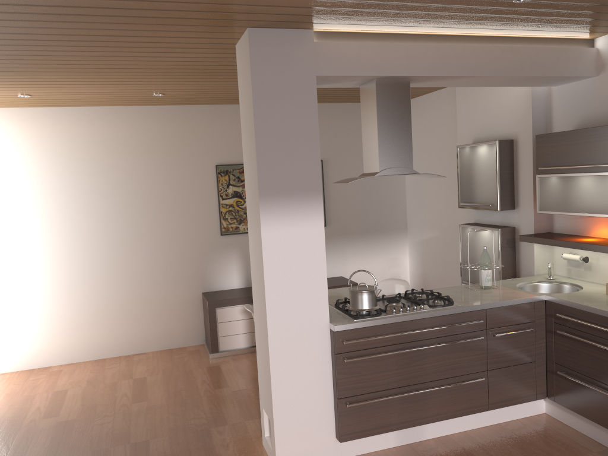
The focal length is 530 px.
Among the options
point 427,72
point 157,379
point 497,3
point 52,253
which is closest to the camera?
point 497,3

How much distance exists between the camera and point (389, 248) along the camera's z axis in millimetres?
6665

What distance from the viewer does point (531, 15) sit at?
312cm

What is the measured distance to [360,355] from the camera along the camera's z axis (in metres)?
3.31

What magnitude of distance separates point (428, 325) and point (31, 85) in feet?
11.9

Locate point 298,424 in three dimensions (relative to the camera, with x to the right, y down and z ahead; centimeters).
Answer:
(-3, 123, 330)

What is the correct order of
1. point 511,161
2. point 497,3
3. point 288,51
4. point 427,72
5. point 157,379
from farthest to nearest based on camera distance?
point 157,379 → point 511,161 → point 427,72 → point 288,51 → point 497,3

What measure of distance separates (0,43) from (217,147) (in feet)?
9.78

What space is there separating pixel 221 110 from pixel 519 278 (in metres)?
3.58

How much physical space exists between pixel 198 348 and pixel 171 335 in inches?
13.4

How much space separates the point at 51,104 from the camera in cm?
526

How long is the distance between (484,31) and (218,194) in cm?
344

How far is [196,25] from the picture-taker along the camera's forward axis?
294 centimetres

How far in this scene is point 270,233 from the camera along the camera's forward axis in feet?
10.4

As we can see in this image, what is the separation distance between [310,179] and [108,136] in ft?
10.7

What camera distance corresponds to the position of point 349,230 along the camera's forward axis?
648 centimetres

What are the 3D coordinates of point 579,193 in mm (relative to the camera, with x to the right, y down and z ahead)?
(1916, -241, 3658)

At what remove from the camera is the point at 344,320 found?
3345mm

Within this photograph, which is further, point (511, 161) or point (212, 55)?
point (511, 161)

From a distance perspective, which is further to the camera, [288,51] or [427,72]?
[427,72]

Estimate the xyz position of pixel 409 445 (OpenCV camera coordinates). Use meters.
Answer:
(0.71, 1.46, 3.53)

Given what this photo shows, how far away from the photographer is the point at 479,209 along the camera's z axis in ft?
15.6
